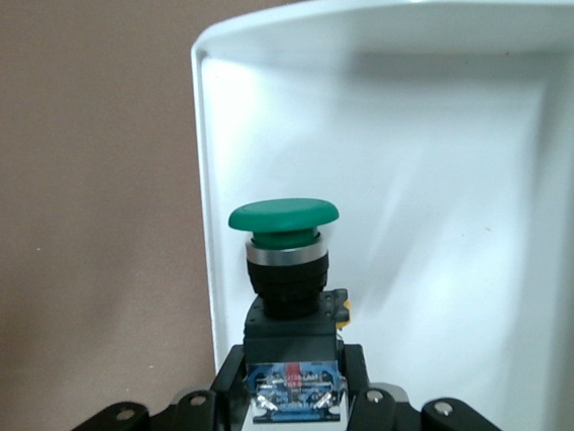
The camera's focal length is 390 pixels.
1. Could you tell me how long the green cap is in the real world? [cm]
3.5 cm
